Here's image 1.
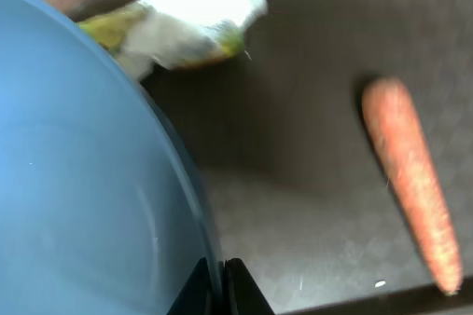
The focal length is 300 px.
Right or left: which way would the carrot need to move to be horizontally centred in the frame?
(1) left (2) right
(1) left
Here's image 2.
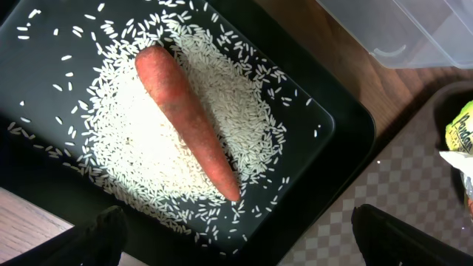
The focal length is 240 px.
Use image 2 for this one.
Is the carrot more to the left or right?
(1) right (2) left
(2) left
